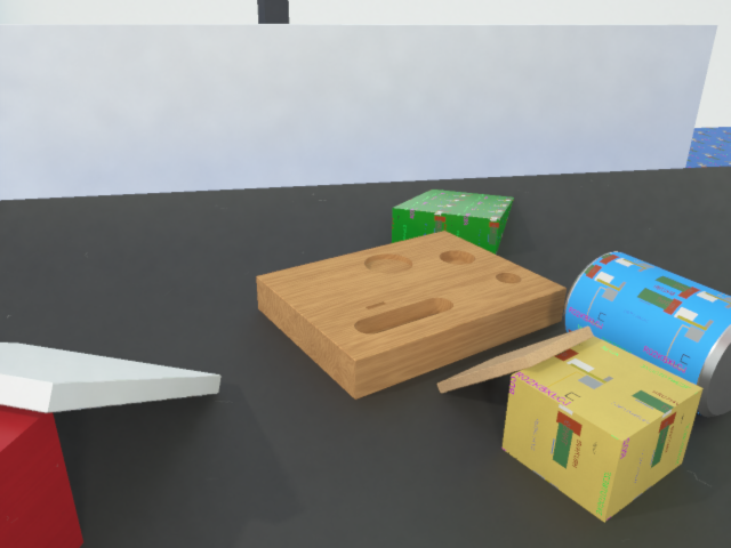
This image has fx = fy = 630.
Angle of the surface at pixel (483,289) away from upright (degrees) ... 90
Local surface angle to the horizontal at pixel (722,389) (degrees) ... 90
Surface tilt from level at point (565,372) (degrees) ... 0
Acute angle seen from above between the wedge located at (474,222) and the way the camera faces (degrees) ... 17
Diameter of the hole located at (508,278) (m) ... 0.021
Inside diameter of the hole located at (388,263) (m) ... 0.041
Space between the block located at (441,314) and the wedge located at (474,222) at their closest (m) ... 0.018
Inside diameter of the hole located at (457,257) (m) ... 0.031
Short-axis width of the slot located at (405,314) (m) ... 0.022
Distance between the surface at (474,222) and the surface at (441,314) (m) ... 0.188
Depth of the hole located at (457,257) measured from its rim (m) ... 0.010
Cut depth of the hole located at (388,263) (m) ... 0.005
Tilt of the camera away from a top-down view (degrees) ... 65
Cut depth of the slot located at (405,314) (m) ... 0.014
